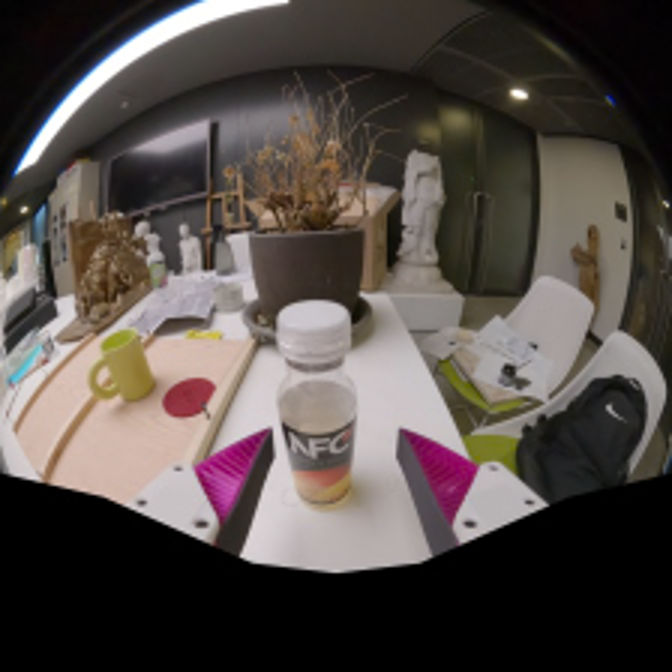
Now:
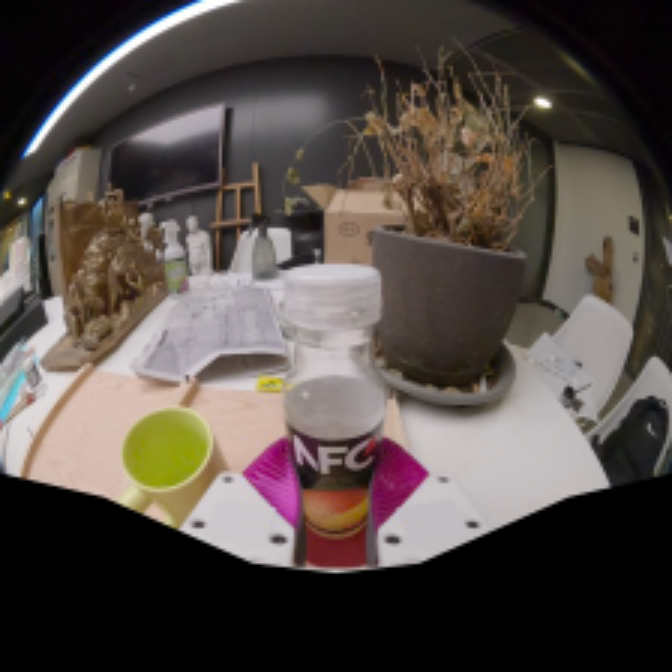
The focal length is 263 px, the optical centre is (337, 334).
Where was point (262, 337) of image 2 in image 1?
[199, 310]
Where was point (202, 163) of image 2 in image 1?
[194, 173]
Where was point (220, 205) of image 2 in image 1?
[209, 213]
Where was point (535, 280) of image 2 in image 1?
[521, 274]
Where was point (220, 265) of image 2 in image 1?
[210, 266]
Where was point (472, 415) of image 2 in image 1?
hidden
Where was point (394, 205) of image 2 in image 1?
hidden
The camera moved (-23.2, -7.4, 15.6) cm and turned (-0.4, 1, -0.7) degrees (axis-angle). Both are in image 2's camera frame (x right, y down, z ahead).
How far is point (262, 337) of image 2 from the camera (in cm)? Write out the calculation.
In image 1: (199, 310)
Lens distortion: too large to triangulate
Estimated depth ≈ 43.2 cm
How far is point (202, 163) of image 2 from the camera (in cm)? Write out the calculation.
In image 1: (194, 173)
Lens distortion: too large to triangulate
Estimated depth ≈ 171.7 cm
